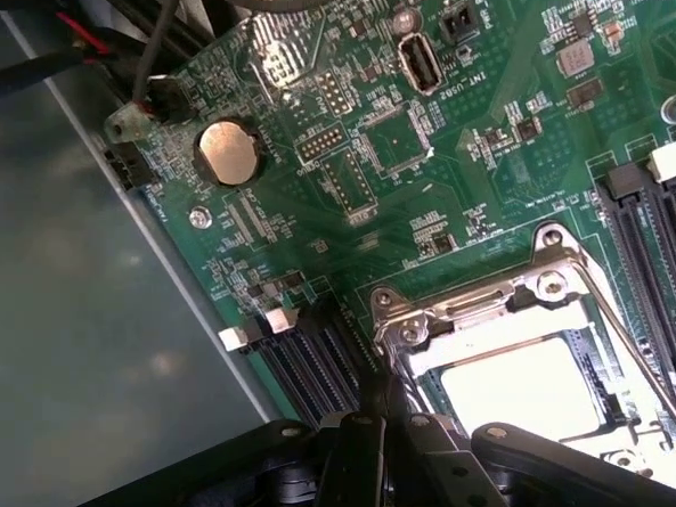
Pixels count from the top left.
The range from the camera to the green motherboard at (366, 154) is 14 cm.
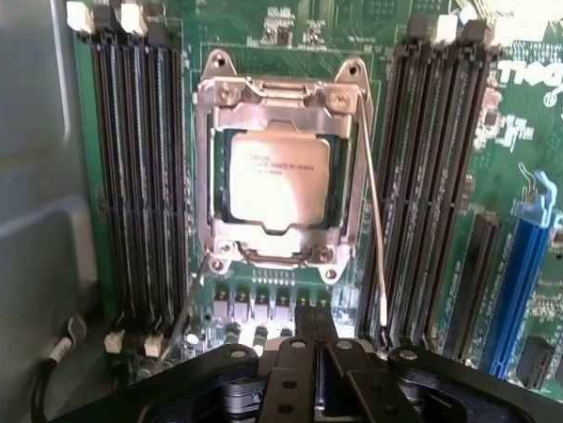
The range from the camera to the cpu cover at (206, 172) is 16 cm.
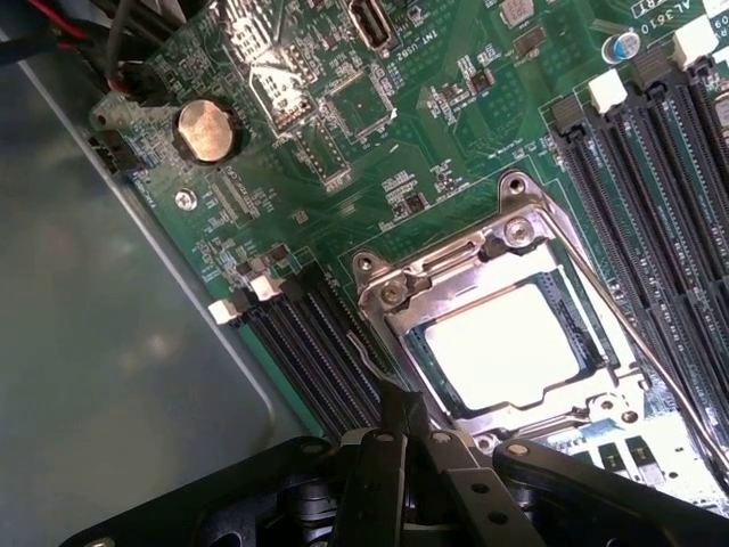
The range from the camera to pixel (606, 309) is 14 cm.
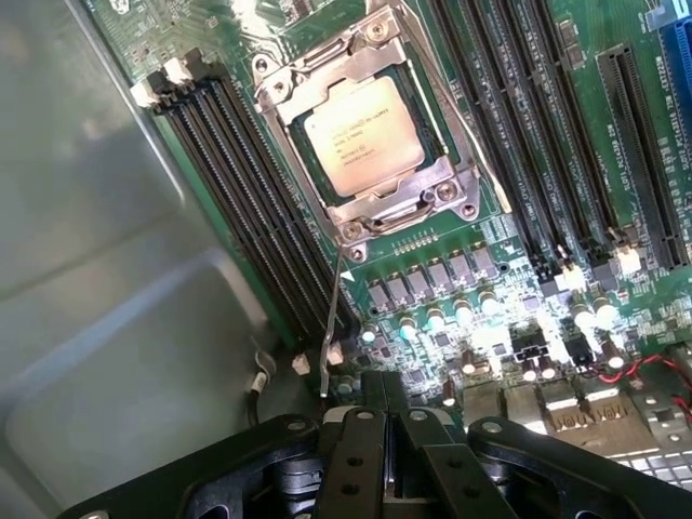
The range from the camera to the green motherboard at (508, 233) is 19 cm.
